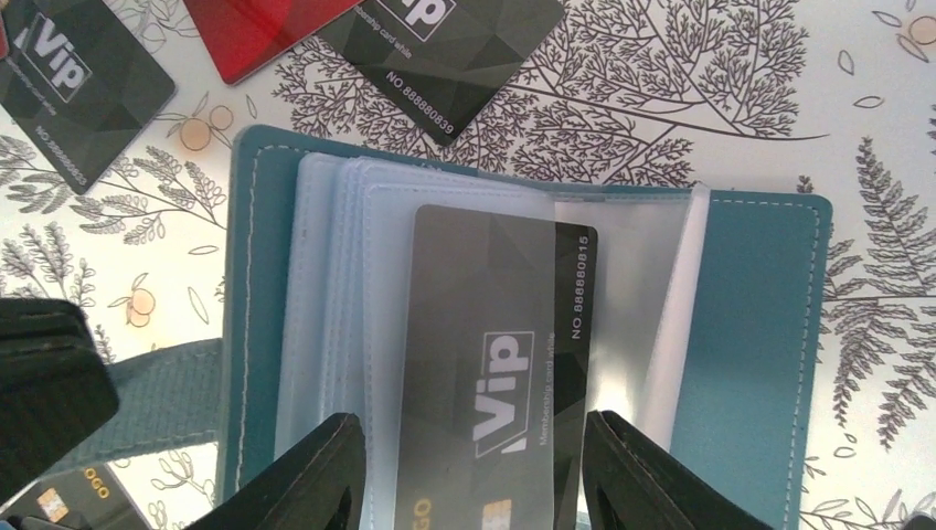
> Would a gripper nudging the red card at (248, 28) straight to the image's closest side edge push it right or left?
left
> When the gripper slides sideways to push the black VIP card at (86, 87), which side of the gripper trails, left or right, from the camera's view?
right
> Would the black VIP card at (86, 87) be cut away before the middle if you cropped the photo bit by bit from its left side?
yes
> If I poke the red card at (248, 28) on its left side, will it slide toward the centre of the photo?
yes
